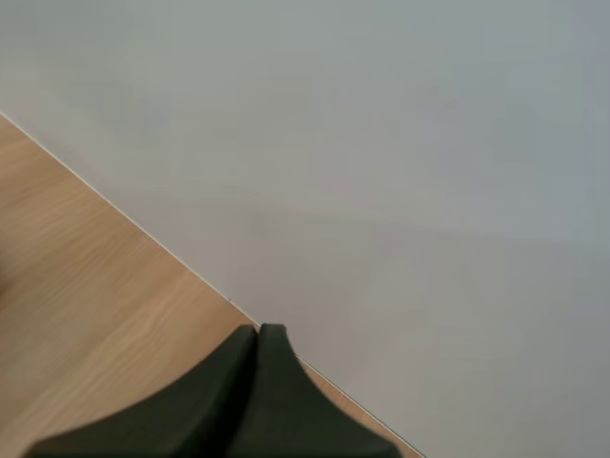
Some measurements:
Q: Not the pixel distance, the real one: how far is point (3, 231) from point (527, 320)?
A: A string stretched from point (3, 231) to point (527, 320) would measure 20.6 inches.
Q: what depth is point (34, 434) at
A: Point (34, 434) is at a depth of 13.9 inches.
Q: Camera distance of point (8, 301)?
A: In camera coordinates, point (8, 301) has a depth of 16.2 inches.
